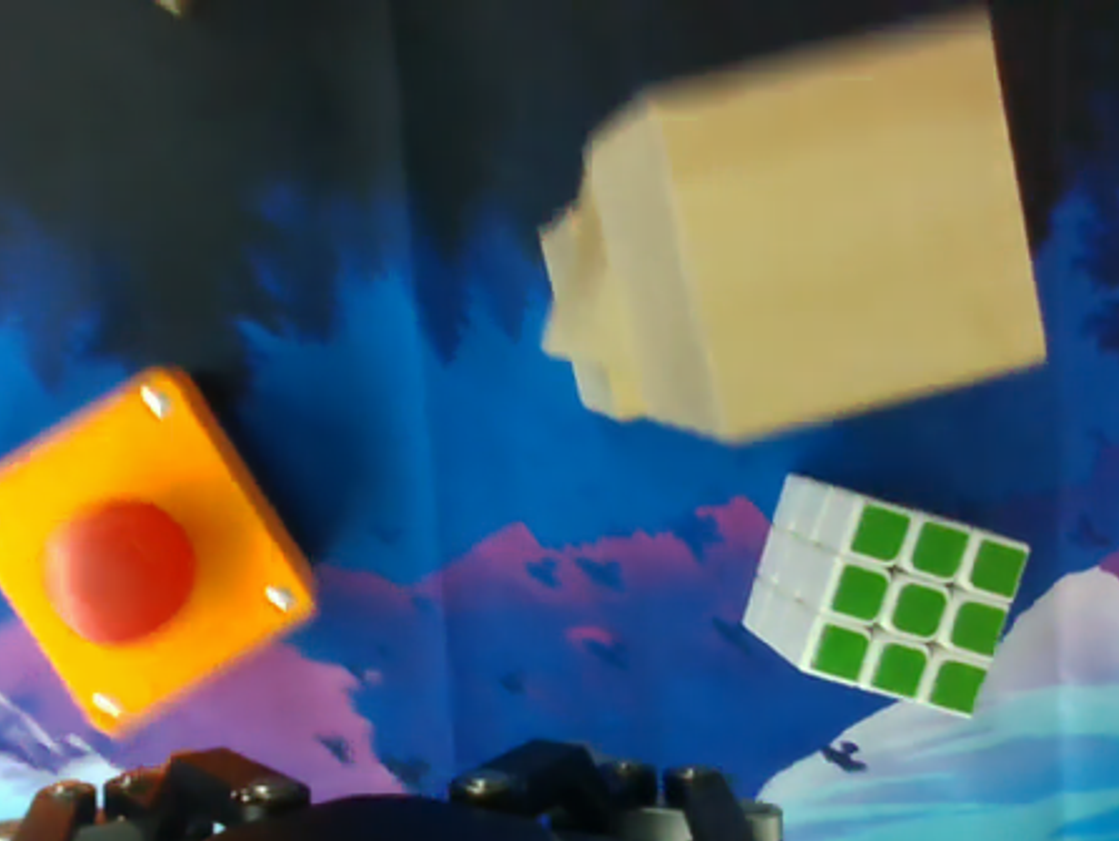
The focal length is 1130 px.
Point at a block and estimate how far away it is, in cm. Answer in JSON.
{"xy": [789, 234], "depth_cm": 20.1}
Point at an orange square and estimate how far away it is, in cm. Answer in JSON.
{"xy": [144, 448], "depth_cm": 31.6}
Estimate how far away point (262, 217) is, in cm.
37.1
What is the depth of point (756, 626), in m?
0.38
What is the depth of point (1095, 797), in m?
0.40
